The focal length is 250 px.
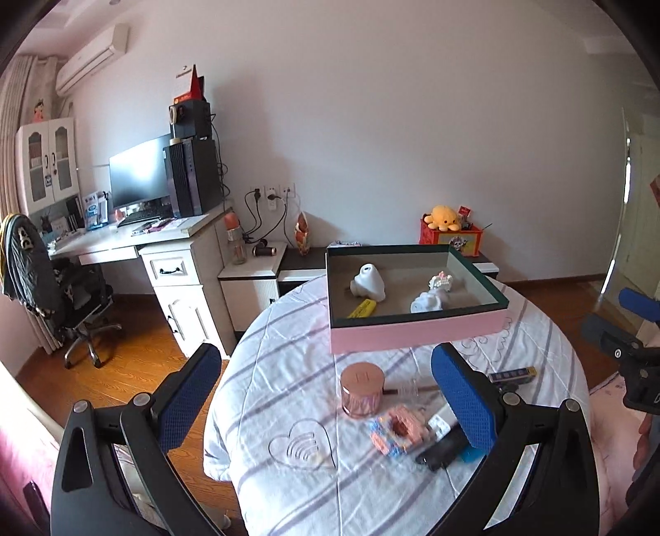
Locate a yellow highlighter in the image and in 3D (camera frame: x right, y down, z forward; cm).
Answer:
(363, 308), at (6.3, 5.9, 40.2)

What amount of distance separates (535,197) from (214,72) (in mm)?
2278

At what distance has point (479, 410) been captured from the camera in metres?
0.06

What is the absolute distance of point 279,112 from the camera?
1.17m

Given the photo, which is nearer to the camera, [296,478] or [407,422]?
[296,478]

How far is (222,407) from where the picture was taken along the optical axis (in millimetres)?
260

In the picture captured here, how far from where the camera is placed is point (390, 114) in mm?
1169

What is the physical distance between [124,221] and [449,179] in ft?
6.73

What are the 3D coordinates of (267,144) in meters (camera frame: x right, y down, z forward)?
(-0.311, -0.701, 1.250)

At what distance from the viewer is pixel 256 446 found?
0.695ft

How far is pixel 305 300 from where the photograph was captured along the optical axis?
0.46m

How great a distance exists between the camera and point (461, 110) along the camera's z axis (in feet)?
3.68

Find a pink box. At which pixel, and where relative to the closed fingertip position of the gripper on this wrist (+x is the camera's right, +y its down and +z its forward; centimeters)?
(416, 334), offset (12.8, 5.3, 19.8)

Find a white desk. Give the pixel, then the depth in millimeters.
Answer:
(165,255), 943 millimeters

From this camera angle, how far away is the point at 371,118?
1.18 meters

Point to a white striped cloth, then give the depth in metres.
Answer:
(288,371), 0.309 metres

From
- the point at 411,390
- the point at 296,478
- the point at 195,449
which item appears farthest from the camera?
the point at 195,449

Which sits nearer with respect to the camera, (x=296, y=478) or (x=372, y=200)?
(x=296, y=478)

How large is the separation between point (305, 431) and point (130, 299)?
225.0 cm

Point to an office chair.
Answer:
[62, 289]

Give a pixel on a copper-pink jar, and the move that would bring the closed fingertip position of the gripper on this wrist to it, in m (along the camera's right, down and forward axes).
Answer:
(362, 389), offset (0.038, 0.082, 0.100)

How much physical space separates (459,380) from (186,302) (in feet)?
3.95

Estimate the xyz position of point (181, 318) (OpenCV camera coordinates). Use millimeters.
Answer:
(-705, 232, 1105)
